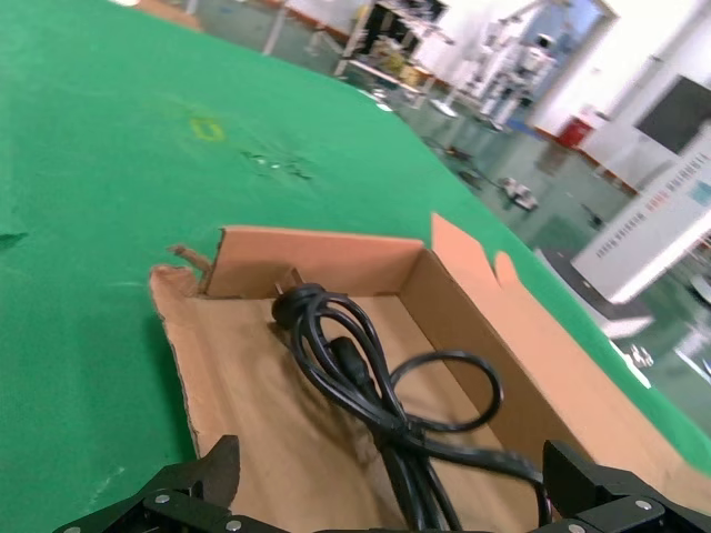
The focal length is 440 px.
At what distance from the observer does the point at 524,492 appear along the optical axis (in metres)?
0.286

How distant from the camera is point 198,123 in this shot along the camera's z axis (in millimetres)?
441

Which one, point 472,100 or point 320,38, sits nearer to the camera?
point 320,38

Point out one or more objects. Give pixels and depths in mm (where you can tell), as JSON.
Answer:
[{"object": "cord", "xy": [368, 378]}, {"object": "box floor", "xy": [246, 378], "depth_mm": 247}]

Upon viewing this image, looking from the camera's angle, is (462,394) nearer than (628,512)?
No

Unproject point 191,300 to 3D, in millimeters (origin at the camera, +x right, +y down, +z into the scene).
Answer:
(-102, 19, 267)

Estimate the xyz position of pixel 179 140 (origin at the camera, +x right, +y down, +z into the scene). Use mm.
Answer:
(-166, -120, 402)

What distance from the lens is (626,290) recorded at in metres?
2.149

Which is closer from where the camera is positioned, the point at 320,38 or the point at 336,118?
the point at 336,118

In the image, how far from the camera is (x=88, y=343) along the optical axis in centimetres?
21.8

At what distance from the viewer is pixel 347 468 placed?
237 mm

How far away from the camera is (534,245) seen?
10.416 feet

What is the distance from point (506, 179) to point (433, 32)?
1.584 m

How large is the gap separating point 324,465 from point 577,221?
4.653 metres

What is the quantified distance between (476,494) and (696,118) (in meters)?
6.945

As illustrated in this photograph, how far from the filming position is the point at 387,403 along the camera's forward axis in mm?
242

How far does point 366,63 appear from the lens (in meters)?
4.322

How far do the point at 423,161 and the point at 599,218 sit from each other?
494.2 centimetres
